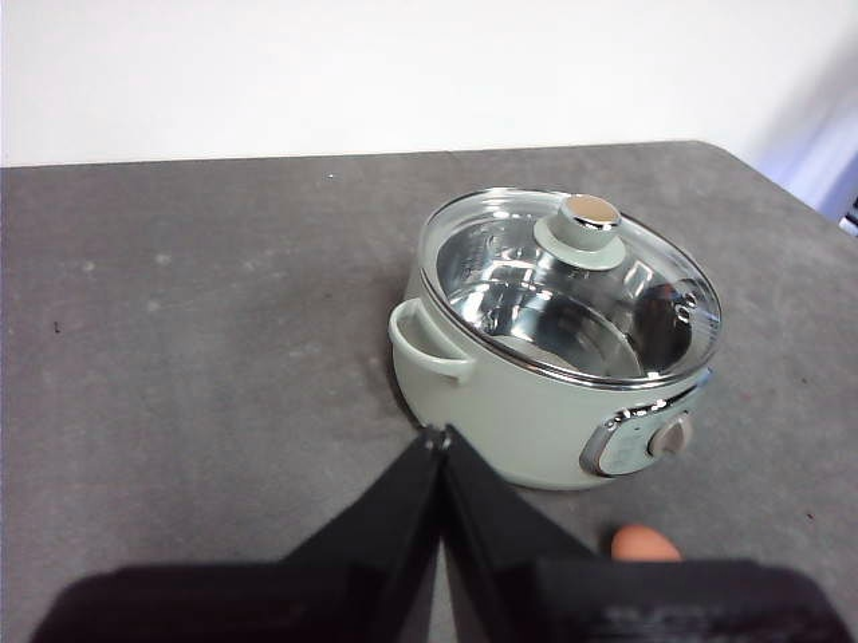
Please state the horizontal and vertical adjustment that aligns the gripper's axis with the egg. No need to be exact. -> right: 14 cm / down: 22 cm
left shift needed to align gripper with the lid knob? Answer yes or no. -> no
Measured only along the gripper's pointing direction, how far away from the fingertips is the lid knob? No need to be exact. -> approximately 30 cm
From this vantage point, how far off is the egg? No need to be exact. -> approximately 42 cm
